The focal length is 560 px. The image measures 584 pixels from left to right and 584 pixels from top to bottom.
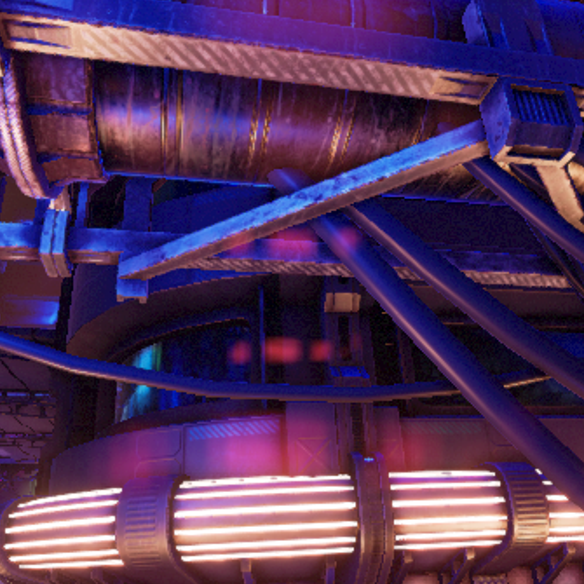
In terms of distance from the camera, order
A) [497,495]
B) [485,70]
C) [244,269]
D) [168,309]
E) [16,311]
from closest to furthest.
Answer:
[485,70] → [244,269] → [497,495] → [168,309] → [16,311]

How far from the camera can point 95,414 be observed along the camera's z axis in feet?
28.1

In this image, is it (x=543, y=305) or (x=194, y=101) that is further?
(x=543, y=305)

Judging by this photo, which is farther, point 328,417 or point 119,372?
point 328,417

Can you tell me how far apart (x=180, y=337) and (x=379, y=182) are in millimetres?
4947

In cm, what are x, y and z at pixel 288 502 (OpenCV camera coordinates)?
(-4, 199, 520)

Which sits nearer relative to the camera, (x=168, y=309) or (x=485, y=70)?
(x=485, y=70)

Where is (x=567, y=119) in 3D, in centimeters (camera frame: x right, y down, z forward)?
(131, -82, 270)

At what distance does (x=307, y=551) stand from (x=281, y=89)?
4.13 meters

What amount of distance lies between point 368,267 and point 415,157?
0.68 meters

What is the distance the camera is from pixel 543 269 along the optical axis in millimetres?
4738

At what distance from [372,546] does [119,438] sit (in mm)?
3069

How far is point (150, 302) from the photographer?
7.08 m

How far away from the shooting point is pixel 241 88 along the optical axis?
3037mm

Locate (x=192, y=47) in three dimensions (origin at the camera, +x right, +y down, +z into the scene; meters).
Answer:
(-0.43, -1.06, 2.45)

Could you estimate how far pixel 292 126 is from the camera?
319cm

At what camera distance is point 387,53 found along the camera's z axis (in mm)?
2596

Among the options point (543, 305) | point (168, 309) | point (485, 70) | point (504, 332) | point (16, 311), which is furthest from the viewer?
point (16, 311)

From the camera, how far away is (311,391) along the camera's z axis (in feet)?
10.8

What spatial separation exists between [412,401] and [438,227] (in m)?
2.38

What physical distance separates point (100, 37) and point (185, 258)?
1585 millimetres

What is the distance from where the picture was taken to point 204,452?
19.2 feet

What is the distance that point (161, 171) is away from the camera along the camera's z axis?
3.44 m
